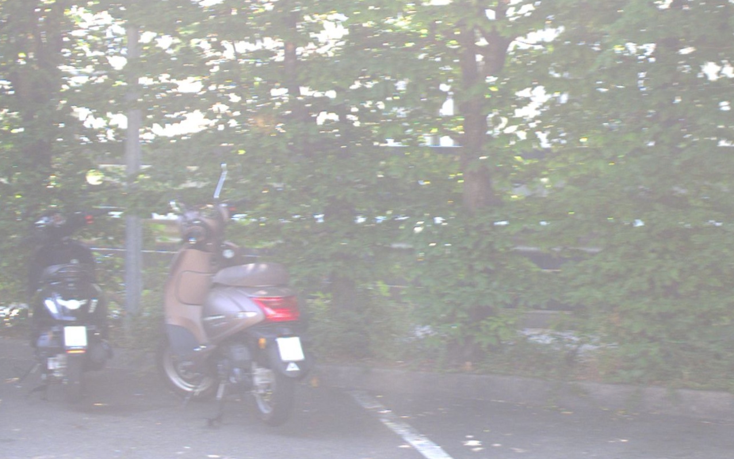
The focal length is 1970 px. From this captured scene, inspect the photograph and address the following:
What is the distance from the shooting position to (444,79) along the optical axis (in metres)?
11.8

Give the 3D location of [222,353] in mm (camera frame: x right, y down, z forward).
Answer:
(-773, 661, 10596)

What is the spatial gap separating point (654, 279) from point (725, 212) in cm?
57

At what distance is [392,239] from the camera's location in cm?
1193

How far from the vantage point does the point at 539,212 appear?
37.6 feet

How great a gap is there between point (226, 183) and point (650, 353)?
3.04 m

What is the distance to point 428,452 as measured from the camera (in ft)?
31.8

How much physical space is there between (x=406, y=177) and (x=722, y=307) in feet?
6.86

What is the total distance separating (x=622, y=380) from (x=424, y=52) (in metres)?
2.47

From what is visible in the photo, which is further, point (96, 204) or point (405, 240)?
point (96, 204)

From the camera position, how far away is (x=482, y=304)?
37.7ft

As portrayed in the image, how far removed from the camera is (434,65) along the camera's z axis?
11334 millimetres

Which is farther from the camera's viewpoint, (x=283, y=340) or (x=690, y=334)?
(x=690, y=334)

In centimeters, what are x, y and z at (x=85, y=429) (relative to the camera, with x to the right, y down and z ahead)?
(-151, 107, 1064)

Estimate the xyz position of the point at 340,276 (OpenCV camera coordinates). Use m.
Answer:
(-0.16, 0.29, 12.06)

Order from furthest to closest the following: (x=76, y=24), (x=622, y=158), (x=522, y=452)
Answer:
(x=76, y=24), (x=622, y=158), (x=522, y=452)

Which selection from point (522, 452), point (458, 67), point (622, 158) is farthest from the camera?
point (458, 67)

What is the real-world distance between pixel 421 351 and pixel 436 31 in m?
1.94

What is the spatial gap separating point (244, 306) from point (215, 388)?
1363 mm

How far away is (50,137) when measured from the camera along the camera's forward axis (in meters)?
13.4

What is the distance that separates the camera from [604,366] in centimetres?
1169

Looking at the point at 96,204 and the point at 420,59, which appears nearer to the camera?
the point at 420,59

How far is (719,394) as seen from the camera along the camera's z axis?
10.6 metres
